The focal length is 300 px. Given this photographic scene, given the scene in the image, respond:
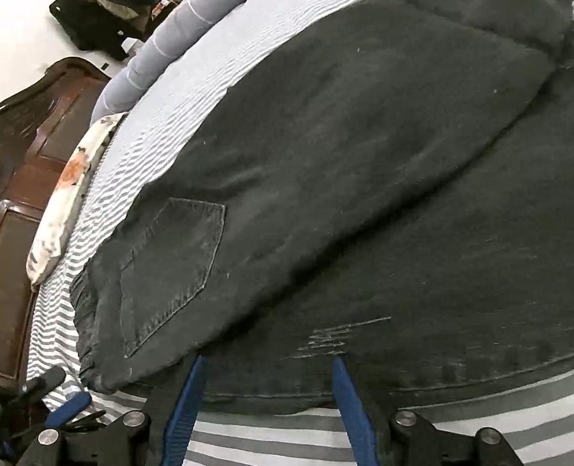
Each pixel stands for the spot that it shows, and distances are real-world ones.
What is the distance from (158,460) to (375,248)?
0.117 meters

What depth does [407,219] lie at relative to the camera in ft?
0.422

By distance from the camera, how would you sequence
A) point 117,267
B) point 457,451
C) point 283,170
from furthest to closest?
point 117,267
point 283,170
point 457,451

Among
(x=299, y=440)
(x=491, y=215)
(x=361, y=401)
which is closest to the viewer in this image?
(x=361, y=401)

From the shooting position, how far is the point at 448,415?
9.2 centimetres

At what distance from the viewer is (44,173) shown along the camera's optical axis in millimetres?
1065

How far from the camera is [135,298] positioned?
0.245 m

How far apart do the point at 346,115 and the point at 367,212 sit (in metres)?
0.070

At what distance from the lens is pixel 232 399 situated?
0.496 ft

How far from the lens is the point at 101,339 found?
24.0 centimetres

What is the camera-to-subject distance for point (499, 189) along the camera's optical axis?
106 mm

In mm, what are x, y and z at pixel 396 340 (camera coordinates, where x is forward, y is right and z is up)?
(112, 46, -42)

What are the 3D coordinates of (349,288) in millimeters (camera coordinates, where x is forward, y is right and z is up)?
(133, 28, -24)

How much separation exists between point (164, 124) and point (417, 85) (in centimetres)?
43.6

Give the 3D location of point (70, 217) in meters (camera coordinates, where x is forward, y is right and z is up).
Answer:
(0.713, -0.618, 0.070)

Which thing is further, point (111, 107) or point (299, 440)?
point (111, 107)

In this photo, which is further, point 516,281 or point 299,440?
point 299,440

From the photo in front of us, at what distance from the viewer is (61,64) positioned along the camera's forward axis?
1.357 meters

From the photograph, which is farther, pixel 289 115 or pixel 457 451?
pixel 289 115

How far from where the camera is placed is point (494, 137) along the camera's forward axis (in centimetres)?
11.5

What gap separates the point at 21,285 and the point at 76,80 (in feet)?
4.318

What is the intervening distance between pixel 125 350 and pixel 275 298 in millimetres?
165

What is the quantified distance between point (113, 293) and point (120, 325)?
49mm
